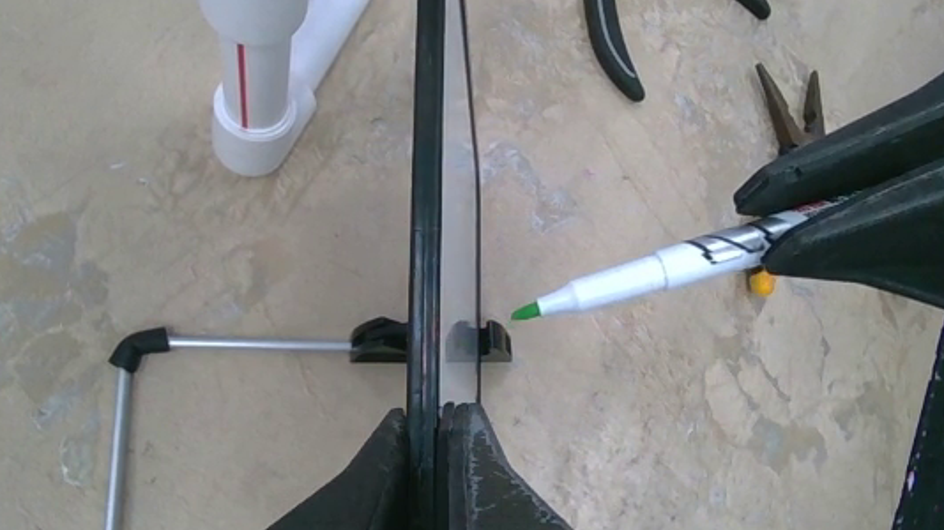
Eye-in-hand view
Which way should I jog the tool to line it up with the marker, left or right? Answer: right
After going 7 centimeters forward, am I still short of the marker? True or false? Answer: false
